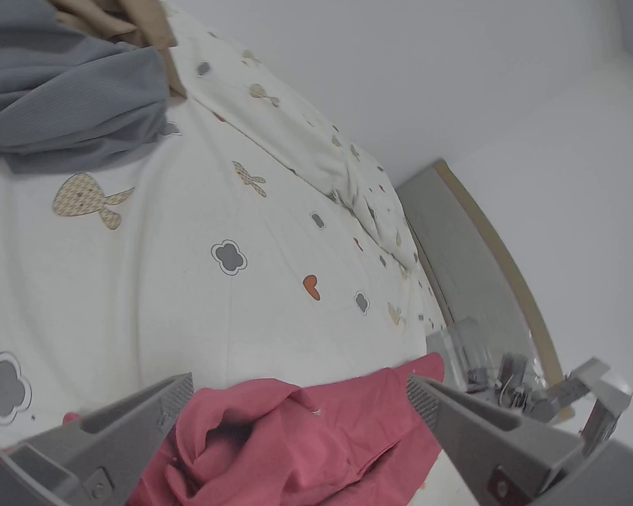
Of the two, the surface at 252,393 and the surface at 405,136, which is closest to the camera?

surface at 252,393

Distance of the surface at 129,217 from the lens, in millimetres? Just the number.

176

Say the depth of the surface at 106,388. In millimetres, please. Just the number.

101

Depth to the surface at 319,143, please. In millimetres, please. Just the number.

542

